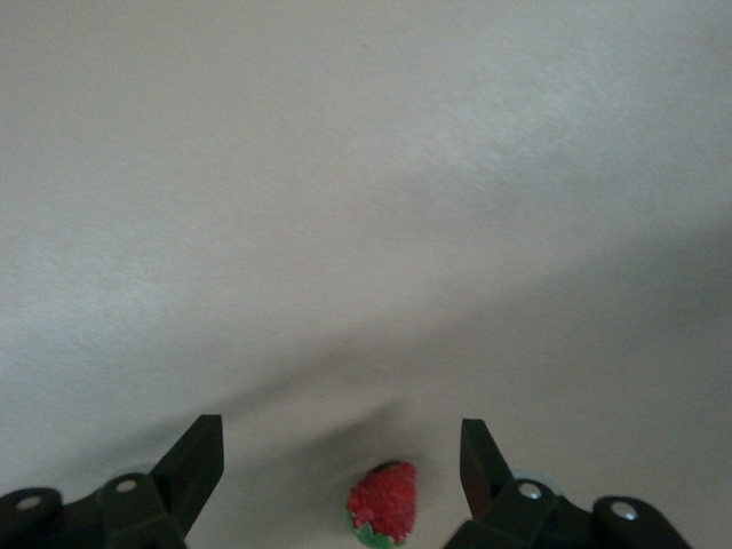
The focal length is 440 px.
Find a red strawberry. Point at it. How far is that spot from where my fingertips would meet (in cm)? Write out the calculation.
Where the fingertips would meet: at (341, 447), depth ≈ 16.4 cm
Red strawberry: at (382, 502), depth ≈ 18.7 cm
Ahead = object depth - fingertip depth = 18.7 - 16.4 = 2.3 cm
Right of the fingertips ≈ 1.6 cm
Down from the fingertips ≈ 3.3 cm
Straight-line distance = sqrt(ahead^2 + right^2 + down^2) = sqrt(2.3^2 + 1.6^2 + 3.3^2) = 4.3 cm
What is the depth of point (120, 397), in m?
0.20
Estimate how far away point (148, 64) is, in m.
0.19
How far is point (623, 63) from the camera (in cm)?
20.0
